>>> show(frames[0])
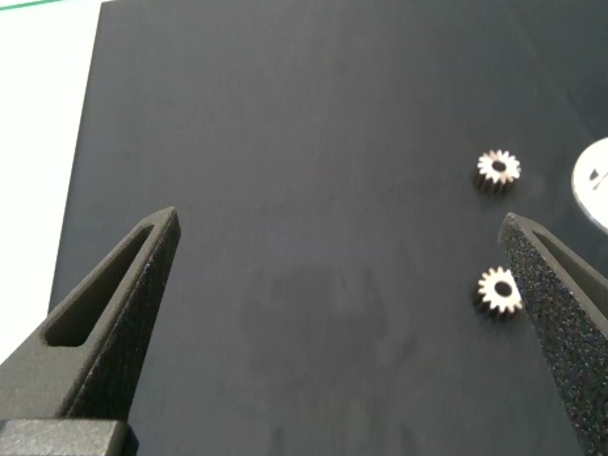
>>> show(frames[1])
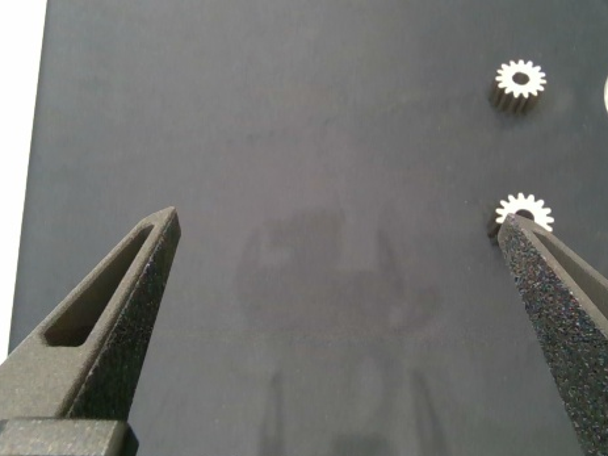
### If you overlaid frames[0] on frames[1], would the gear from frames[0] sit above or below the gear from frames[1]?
below

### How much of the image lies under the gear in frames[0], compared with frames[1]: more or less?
less

